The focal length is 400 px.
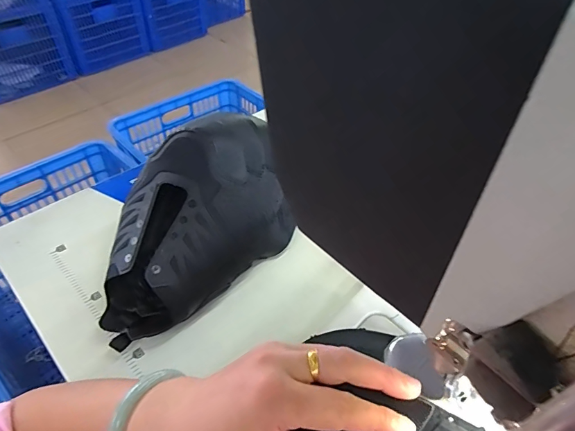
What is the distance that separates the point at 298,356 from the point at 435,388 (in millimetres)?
89

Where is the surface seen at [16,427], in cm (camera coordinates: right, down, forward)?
(-20.0, 15.7, 30.3)

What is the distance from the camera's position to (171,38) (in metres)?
2.617

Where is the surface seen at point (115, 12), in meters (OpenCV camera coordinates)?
(-0.999, -1.181, 2.366)

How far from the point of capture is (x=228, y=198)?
1.397ft

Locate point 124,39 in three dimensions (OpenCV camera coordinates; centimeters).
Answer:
(-98.7, -106.7, 246.5)

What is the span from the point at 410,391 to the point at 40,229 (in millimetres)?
532

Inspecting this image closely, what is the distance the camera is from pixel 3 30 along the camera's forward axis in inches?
78.72

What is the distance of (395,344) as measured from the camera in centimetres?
25.9

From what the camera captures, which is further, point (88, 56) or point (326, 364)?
point (88, 56)

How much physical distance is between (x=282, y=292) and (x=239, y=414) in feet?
0.974

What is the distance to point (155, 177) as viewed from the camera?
446mm

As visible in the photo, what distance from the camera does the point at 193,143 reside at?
433 mm

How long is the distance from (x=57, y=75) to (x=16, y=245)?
2182 mm

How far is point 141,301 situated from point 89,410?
13.7cm

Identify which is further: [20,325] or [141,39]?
[141,39]

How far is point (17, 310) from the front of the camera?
1004mm

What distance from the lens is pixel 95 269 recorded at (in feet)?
1.712

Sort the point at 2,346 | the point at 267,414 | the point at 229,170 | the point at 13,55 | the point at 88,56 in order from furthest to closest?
the point at 88,56 > the point at 13,55 > the point at 2,346 > the point at 229,170 > the point at 267,414

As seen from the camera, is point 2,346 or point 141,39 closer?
point 2,346

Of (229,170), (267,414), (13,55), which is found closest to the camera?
(267,414)

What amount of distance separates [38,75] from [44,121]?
0.434 m

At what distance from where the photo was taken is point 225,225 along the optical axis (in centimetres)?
42.8
